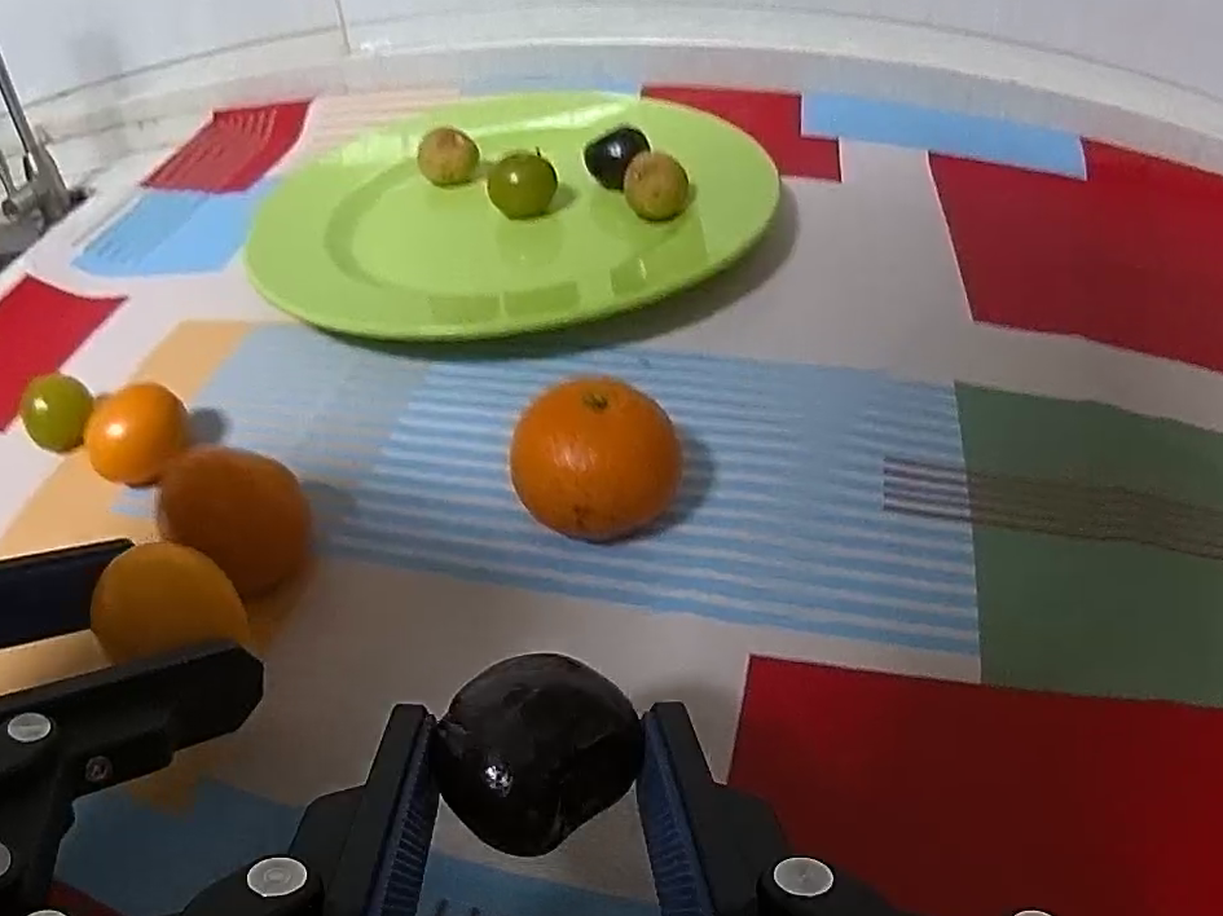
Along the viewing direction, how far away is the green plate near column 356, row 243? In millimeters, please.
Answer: Looks like 318 mm.
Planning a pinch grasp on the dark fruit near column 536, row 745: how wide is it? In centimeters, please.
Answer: 3.0 cm wide.
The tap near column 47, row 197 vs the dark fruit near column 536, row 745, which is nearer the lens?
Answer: Pretty sure it's the dark fruit.
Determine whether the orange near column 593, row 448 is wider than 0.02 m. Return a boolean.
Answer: True
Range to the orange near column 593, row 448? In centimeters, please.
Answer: The depth is 18.2 cm.
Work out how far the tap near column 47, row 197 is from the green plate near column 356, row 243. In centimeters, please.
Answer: They're about 32.7 cm apart.
